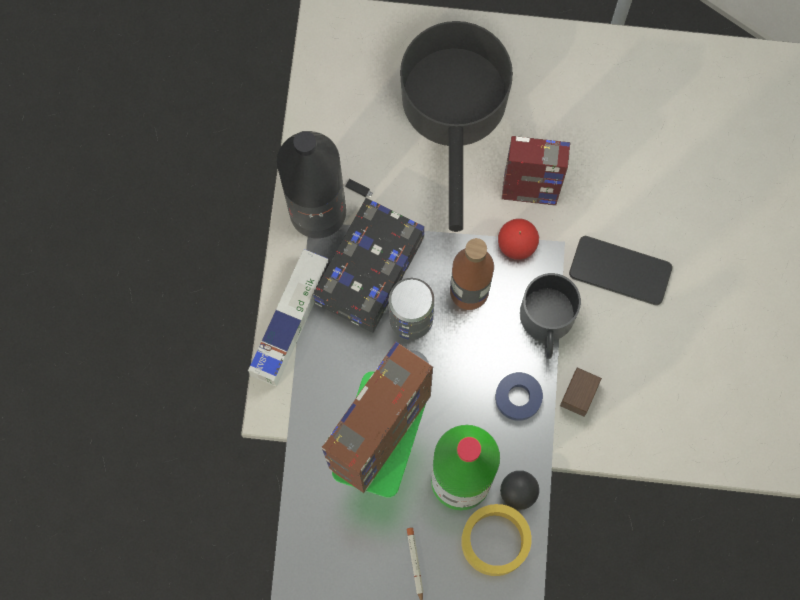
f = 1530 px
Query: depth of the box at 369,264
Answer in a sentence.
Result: The distance between the lens and the box at 369,264 is 2.27 m.
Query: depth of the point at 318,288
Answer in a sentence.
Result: The distance between the lens and the point at 318,288 is 2.26 m.
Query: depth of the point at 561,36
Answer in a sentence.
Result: The distance between the lens and the point at 561,36 is 2.42 m.
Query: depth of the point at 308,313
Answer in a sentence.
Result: The distance between the lens and the point at 308,313 is 2.30 m.
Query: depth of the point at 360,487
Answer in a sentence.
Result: The distance between the lens and the point at 360,487 is 1.96 m.
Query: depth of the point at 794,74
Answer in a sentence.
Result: The distance between the lens and the point at 794,74 is 2.41 m.
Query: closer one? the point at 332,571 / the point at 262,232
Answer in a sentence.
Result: Measured from the camera, the closer of the point at 332,571 and the point at 262,232 is the point at 332,571.
